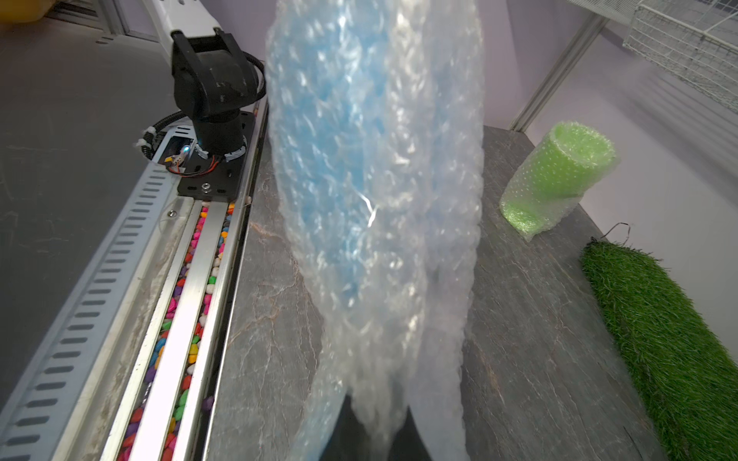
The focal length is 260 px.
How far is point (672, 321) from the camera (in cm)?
38.5
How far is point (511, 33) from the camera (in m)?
0.61
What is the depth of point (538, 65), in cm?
66.7
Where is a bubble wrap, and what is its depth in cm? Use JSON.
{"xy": [572, 159], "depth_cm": 34.6}
